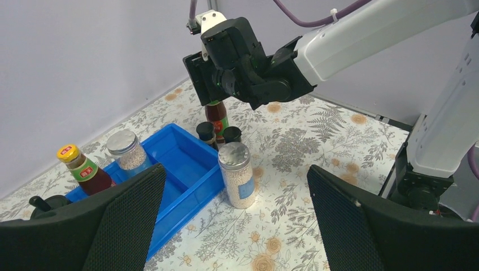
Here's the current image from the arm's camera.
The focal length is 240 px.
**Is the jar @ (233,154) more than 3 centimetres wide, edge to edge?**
Yes.

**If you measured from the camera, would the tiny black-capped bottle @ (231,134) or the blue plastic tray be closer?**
tiny black-capped bottle

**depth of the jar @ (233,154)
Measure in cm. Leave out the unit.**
43.0

